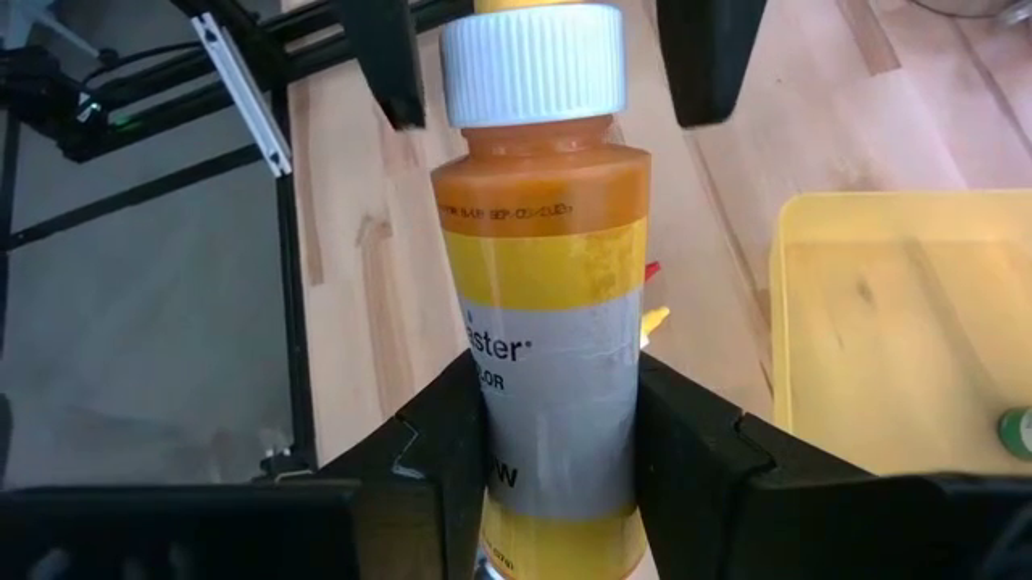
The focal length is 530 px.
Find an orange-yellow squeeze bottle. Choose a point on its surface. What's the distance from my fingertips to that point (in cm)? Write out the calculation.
Where the fingertips would meet: at (563, 375), depth ≈ 10.9 cm
Orange-yellow squeeze bottle: at (542, 195), depth ≈ 6.7 cm
Ahead = object depth - fingertip depth = 6.7 - 10.9 = -4.2 cm
Right of the fingertips ≈ -0.7 cm
Down from the fingertips ≈ -3.0 cm
Total distance = sqrt(ahead^2 + right^2 + down^2) = sqrt((-4.2)^2 + (-0.7)^2 + (-3.0)^2) = 5.2 cm
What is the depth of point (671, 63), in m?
0.081
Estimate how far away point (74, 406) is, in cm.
156.4
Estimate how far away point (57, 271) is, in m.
1.732
